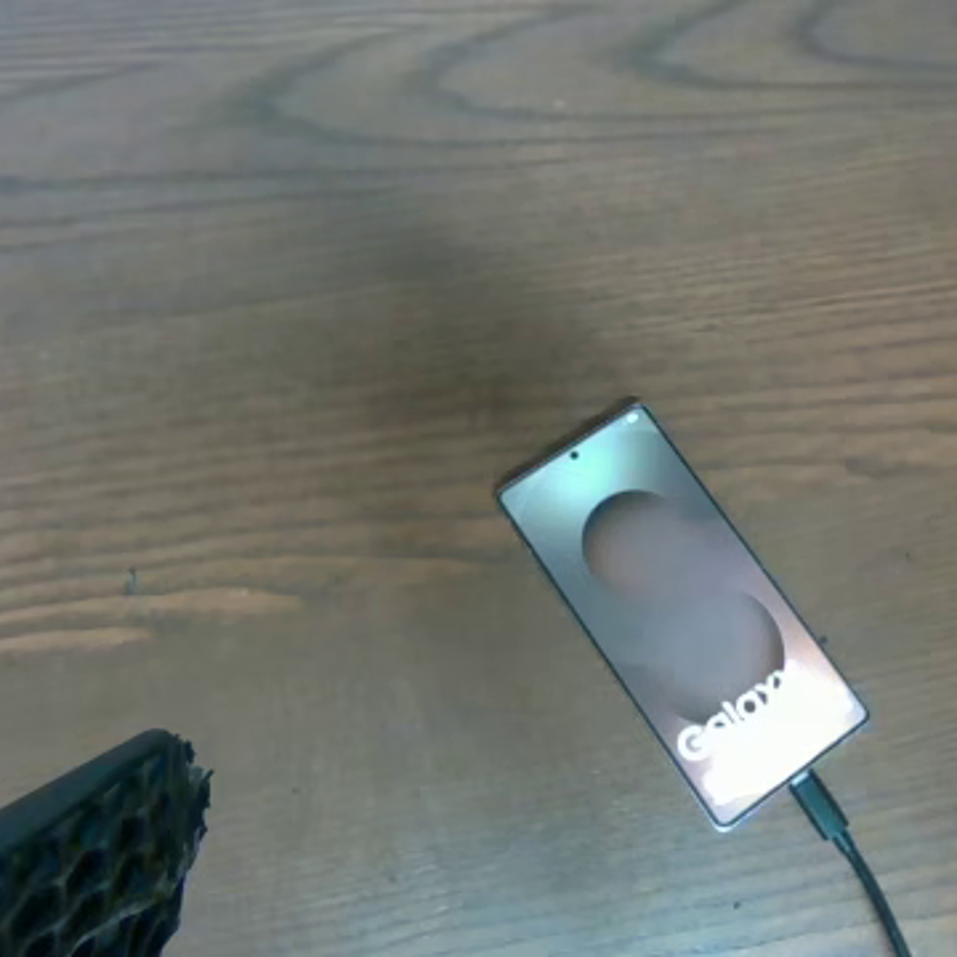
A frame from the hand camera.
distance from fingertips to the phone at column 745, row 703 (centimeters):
26.1
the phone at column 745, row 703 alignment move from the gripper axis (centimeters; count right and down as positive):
[5.9, 15.9]
